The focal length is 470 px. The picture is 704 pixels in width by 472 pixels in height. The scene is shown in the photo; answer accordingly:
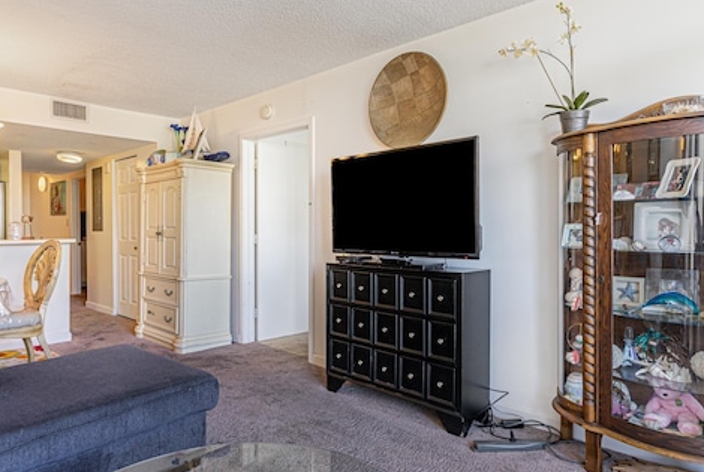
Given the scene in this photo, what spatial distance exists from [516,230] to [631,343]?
85 cm

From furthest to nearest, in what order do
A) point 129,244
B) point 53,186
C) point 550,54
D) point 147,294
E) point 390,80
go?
point 53,186 → point 129,244 → point 147,294 → point 390,80 → point 550,54

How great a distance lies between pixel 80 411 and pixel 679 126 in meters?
2.59

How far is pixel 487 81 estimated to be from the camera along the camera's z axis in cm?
294

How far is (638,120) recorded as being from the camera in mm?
2087

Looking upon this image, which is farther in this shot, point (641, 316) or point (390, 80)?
point (390, 80)

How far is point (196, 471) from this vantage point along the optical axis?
5.24 ft

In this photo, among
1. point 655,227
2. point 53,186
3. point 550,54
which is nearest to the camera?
point 655,227

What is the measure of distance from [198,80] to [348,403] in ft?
9.52

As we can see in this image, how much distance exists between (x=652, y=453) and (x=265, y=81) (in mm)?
3653

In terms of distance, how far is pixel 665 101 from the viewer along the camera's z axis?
2.22m

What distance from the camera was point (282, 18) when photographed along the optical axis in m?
2.83

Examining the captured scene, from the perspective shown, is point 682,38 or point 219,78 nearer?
point 682,38

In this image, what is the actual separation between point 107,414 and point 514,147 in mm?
2488

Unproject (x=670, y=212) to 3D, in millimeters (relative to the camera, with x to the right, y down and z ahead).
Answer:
(1396, -111, 2170)

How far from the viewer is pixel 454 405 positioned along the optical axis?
2.71 meters

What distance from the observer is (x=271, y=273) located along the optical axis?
493cm

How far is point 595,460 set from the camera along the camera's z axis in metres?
2.34

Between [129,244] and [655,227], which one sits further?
[129,244]

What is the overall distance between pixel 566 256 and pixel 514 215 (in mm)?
442

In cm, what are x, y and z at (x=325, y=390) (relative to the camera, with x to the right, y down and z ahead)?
(-20, 109, 341)

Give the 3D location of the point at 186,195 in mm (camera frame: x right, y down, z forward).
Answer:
(-1599, -392, 4417)

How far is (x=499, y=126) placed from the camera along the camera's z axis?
2906 millimetres
